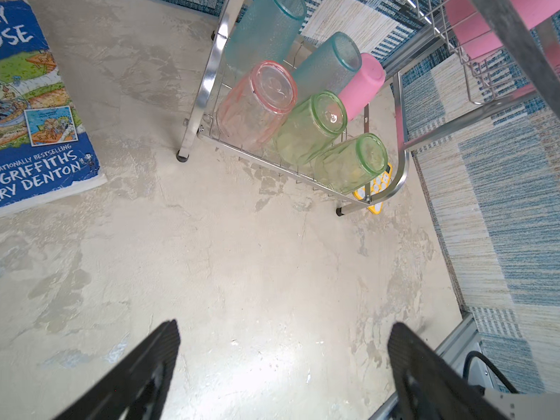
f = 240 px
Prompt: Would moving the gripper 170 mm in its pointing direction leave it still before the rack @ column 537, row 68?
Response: no

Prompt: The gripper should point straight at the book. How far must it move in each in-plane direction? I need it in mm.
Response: left: 252 / up: 11

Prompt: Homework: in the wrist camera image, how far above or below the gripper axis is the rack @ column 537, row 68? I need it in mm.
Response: up: 88

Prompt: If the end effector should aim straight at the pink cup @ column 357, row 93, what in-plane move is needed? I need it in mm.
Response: right: 130 / up: 54

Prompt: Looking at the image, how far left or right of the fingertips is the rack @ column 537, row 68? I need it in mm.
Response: right: 178

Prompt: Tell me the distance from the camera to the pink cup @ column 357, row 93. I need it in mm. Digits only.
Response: 399

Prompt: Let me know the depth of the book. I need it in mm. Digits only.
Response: 238

